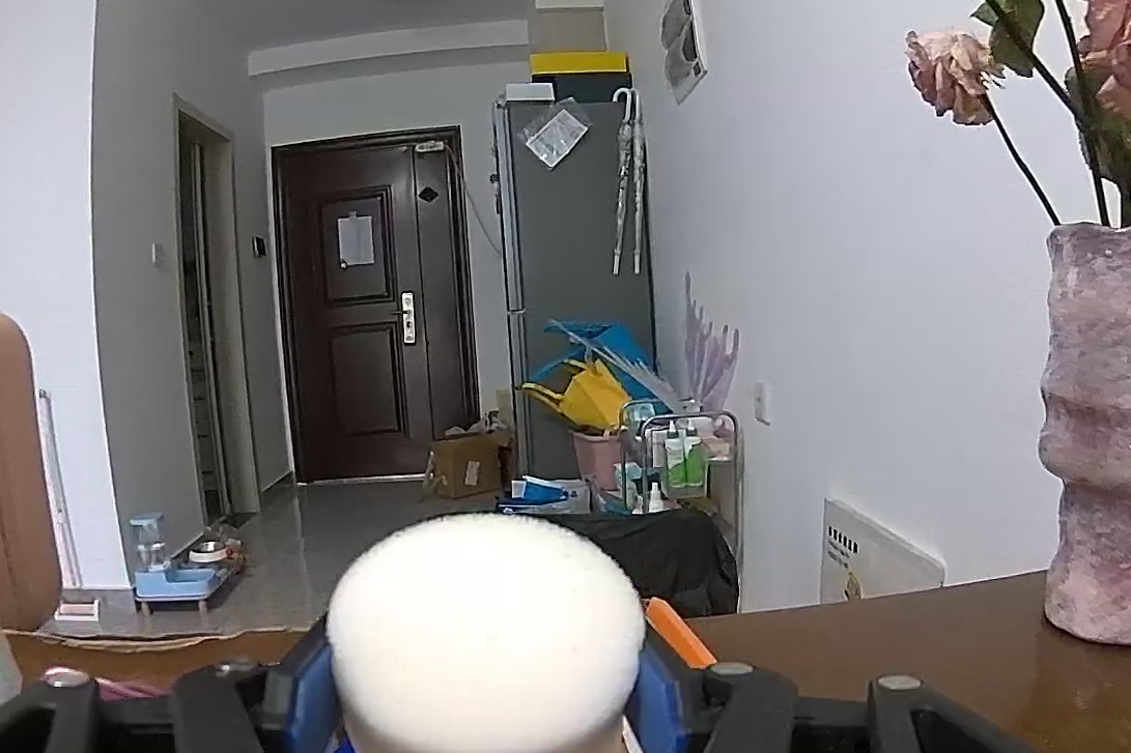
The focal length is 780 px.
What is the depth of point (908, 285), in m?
0.978
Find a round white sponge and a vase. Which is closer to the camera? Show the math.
Round white sponge: pixel (483, 681), depth ≈ 11.3 cm
Vase: pixel (1130, 429), depth ≈ 30.4 cm
Comparison: 11.3 < 30.4
Closer to the camera: round white sponge
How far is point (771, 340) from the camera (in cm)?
158.8
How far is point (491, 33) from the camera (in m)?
3.995
